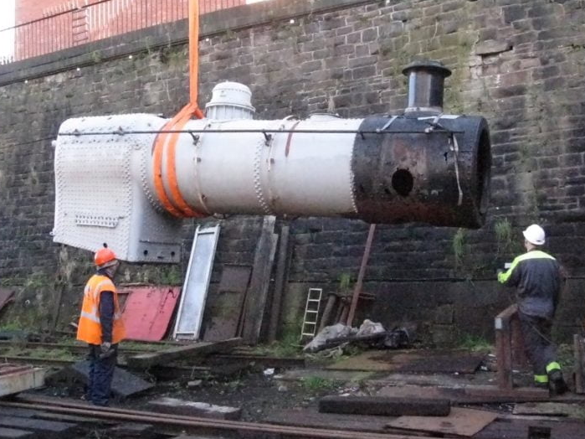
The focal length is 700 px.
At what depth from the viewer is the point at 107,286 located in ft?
20.7

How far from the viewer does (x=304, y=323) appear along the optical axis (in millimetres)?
9733

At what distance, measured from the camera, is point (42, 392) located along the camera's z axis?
23.4ft

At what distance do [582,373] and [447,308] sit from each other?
3291 mm

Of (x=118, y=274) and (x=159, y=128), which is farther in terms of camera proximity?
(x=118, y=274)

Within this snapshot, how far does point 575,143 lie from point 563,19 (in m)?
1.63

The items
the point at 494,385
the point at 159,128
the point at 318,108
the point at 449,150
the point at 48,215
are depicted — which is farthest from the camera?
the point at 48,215

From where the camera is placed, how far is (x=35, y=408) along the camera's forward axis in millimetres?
5841

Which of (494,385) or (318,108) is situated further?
(318,108)

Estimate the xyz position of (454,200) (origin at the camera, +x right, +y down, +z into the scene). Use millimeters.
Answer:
(917, -107, 3962)

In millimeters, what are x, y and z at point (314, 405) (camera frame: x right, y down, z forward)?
(194, 1656, 6225)

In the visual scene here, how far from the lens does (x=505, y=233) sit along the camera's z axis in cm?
891

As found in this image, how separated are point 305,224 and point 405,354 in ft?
9.37

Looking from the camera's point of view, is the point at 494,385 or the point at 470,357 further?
the point at 470,357

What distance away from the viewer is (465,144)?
3.90 meters

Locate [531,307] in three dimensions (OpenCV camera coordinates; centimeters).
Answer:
(217, 79, 634)

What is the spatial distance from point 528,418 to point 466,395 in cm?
74

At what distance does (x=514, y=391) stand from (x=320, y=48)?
651cm

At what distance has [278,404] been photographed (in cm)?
639

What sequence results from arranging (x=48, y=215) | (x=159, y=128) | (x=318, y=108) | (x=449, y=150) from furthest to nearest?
(x=48, y=215), (x=318, y=108), (x=159, y=128), (x=449, y=150)

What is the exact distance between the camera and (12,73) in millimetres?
14498

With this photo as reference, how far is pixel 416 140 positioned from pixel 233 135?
1242 mm

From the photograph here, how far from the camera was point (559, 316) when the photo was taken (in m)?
8.39
